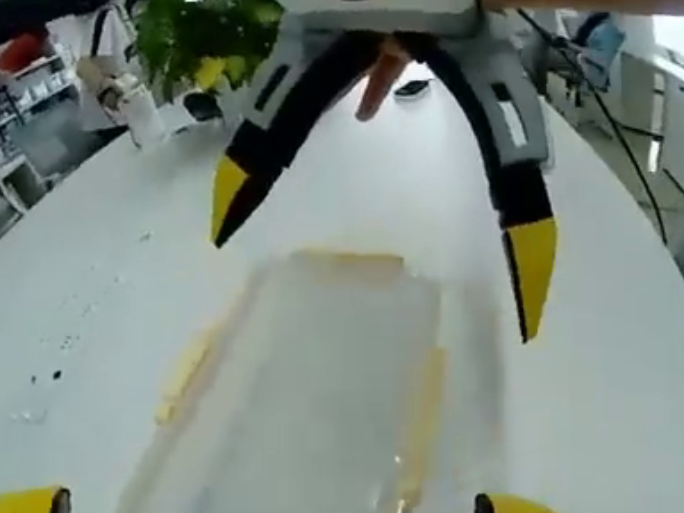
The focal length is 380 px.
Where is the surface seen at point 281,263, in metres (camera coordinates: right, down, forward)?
(-0.055, 0.006, 0.338)

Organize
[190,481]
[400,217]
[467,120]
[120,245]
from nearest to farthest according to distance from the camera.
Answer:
[190,481] → [400,217] → [120,245] → [467,120]

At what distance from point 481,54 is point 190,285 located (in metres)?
0.305

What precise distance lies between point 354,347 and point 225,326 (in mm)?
106

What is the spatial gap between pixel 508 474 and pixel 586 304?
0.155 metres

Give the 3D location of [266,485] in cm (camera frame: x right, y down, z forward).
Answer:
(-3.8, 12.6, 17.9)

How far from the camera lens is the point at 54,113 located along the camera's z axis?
1826 millimetres

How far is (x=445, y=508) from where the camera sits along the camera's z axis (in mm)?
159

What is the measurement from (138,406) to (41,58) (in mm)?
6766

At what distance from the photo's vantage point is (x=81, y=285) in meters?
0.375

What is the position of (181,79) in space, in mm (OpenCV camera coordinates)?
(-264, -326, 576)

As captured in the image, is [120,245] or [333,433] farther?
[120,245]

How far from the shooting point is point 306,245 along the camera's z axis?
353mm

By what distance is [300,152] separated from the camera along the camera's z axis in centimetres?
54.2

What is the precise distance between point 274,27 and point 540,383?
60.3 cm

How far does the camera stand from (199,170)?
22.42 inches

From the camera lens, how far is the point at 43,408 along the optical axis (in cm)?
23.3

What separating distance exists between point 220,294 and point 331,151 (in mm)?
294

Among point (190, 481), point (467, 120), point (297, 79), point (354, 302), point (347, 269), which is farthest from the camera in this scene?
point (467, 120)

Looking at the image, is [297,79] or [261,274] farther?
[261,274]

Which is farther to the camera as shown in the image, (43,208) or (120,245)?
(43,208)

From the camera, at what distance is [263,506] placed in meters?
0.169

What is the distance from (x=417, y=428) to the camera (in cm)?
19.9
